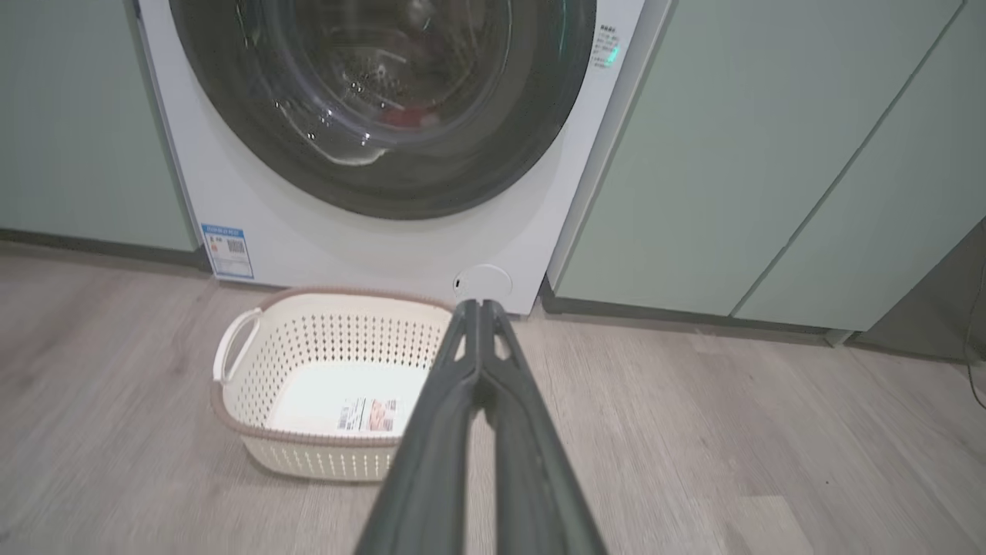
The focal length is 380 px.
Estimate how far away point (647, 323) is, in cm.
88.1
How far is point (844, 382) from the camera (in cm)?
85.7
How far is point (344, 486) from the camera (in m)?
0.478
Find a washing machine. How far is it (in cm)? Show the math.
Location: (381, 120)
Edge pixels: (175, 157), (586, 157)
Size in the image = 586 - 175 = 411 px
Real size: about 60.5 cm
Depth = focal length * real size / size in the image = 380 * 60.5 / 411 = 55.9 cm
